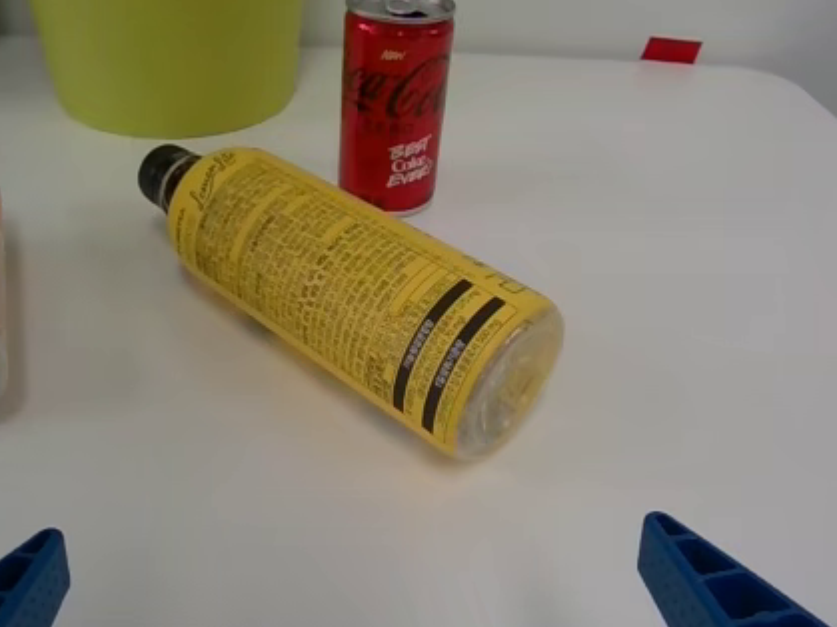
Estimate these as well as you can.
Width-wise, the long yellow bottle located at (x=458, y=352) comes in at 5.9 centimeters.
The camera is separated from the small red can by 35.7 centimeters.
